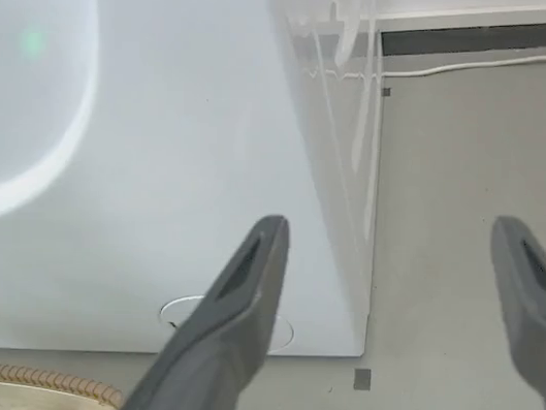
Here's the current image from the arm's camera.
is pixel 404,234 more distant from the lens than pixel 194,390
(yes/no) yes
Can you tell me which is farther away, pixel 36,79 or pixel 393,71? pixel 393,71
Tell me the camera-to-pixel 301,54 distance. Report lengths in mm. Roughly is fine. 249 mm
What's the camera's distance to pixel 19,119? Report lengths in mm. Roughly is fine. 327 mm
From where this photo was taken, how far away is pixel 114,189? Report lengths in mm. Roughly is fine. 329 mm
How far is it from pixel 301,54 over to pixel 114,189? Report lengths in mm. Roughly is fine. 149 mm
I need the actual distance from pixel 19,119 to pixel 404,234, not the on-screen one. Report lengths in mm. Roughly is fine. 407 mm
